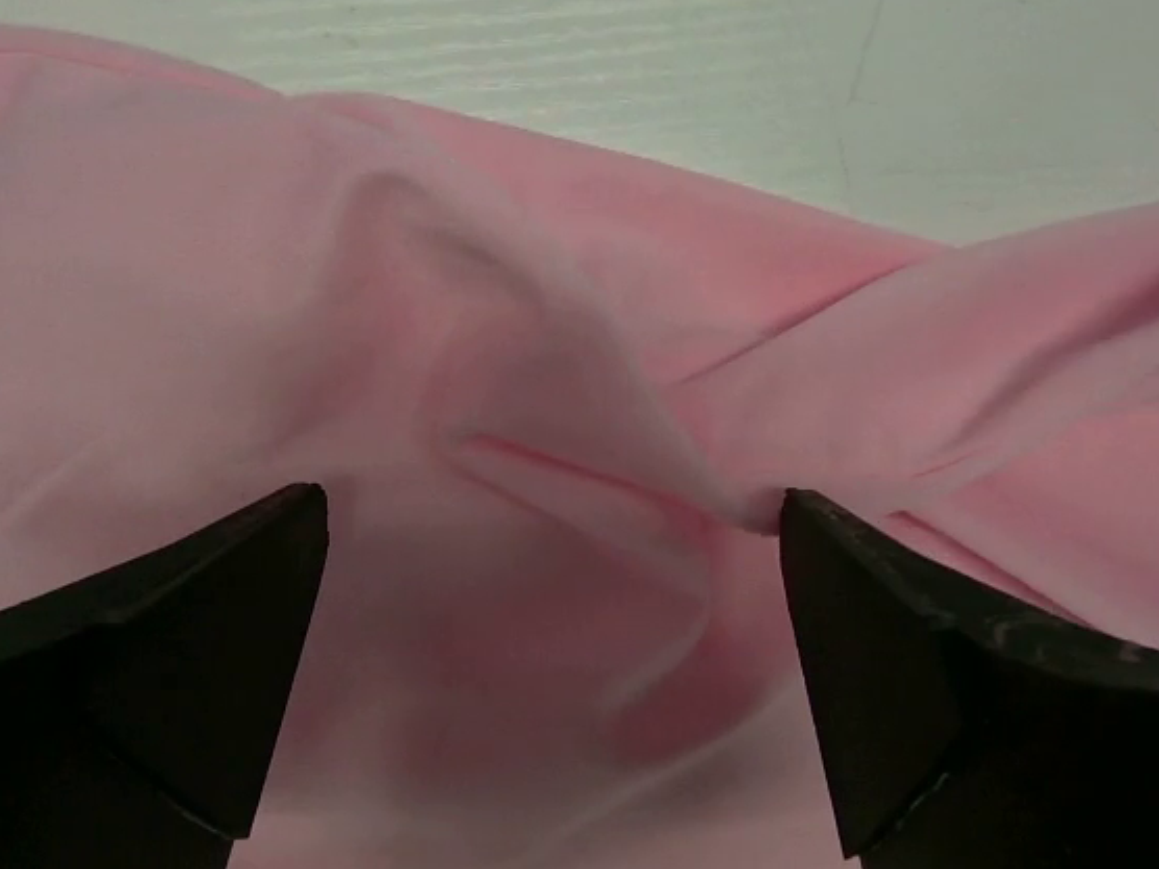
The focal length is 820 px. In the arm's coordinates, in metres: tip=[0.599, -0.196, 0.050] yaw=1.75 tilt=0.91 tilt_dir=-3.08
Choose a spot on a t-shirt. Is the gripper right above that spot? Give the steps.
T-shirt: at (511, 324)
Going straight down, the gripper lands at: (539, 497)
Error right in the image ≈ -0.006 m
Error up in the image ≈ 0.036 m
Image right, in the arm's axes = (cos(yaw), sin(yaw)) = (cos(1.75), sin(1.75)) = (-0.178, 0.984)
Image up, in the arm's axes = (-sin(yaw), cos(yaw)) = (-0.984, -0.178)
Move = error right × image right + error up × image up = -0.006 × (-0.178, 0.984) + 0.036 × (-0.984, -0.178) = (-0.034, -0.012) m
Target = tip + move = (0.599, -0.196) + (-0.034, -0.012) = (0.565, -0.208) m
Distance to move = √((-0.034)² + (-0.012)²) = 0.036 m
Lined up (within 0.02 m)? 0.036 ≥ 0.02, so no
